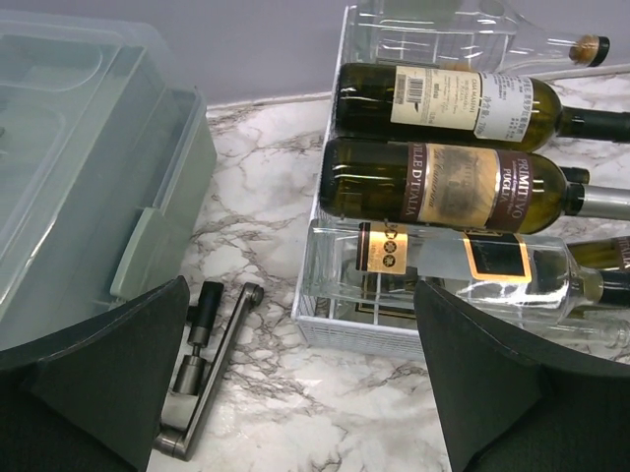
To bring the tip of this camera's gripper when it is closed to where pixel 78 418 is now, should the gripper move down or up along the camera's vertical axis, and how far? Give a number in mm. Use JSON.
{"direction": "down", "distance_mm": 19}

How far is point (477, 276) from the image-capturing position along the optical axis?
10.94 inches

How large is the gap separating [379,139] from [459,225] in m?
0.12

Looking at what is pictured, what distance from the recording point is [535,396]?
0.218 feet

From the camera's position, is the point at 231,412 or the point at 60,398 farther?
the point at 231,412

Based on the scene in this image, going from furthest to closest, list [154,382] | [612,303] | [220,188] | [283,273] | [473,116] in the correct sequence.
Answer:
[220,188] > [283,273] > [473,116] > [612,303] > [154,382]

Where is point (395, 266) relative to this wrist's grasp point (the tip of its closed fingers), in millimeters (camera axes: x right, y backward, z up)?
(64, -137, -1)

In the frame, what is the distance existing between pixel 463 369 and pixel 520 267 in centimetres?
20.5

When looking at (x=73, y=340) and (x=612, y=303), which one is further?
(x=612, y=303)

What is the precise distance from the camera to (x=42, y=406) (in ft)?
0.23

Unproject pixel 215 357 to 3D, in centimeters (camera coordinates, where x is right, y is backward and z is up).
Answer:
(-11.6, -43.4, -13.2)

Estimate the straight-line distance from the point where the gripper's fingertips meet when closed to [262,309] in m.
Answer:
0.32

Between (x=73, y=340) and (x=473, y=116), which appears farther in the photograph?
(x=473, y=116)

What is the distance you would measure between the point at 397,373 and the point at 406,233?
0.655 feet

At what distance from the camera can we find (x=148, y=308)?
0.378 feet

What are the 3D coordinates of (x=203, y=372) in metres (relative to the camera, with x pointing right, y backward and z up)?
(-0.126, -0.420, -0.144)

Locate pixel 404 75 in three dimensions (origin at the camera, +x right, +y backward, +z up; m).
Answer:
(0.080, -0.356, 0.154)

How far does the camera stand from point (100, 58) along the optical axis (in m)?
0.35

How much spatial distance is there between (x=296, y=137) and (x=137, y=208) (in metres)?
0.27

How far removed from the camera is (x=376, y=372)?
0.42 metres

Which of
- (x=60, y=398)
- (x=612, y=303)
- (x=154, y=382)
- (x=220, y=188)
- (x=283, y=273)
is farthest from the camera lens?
(x=220, y=188)

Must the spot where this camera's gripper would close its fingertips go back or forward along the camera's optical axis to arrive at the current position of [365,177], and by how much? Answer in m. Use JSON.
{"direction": "forward", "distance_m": 0.176}

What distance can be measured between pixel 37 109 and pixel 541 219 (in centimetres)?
43.7

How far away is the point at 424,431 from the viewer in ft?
1.30

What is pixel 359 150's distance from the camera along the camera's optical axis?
330mm

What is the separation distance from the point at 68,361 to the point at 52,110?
33.1 centimetres

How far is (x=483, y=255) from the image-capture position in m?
0.28
